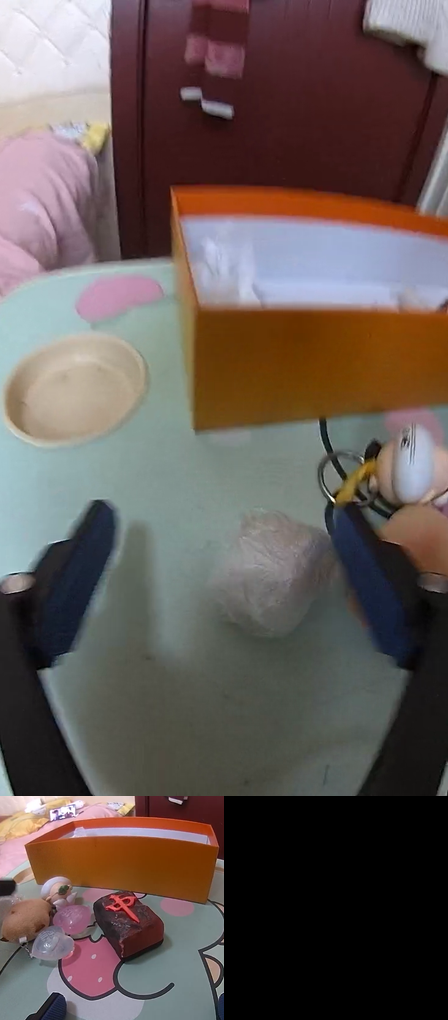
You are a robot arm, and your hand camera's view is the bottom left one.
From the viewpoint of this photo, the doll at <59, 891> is 17cm away.
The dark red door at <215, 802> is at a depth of 66cm.
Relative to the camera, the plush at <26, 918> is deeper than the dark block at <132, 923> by 2cm.
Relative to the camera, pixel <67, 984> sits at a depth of 12cm.
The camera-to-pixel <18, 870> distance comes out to 35cm.
